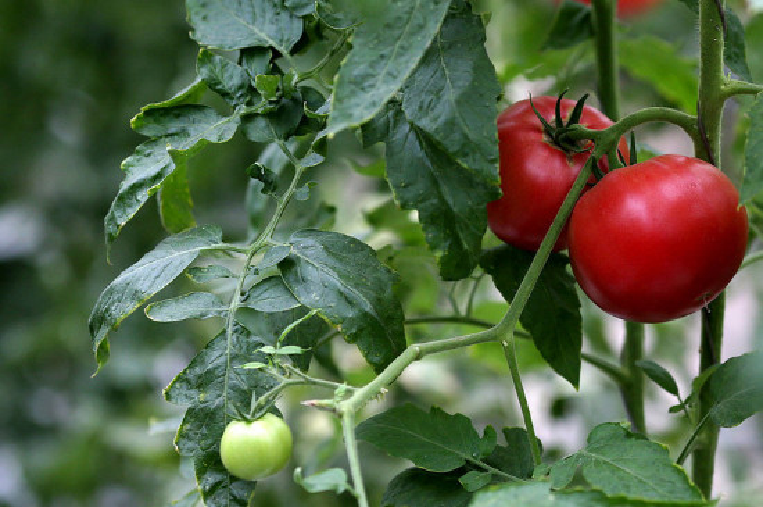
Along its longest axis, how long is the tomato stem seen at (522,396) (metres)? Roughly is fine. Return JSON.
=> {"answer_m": 0.06}
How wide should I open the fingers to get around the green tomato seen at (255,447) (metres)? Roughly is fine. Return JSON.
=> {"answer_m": 0.03}
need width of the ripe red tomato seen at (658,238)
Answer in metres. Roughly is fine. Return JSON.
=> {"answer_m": 0.08}
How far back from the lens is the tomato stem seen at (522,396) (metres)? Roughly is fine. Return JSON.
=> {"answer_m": 0.56}
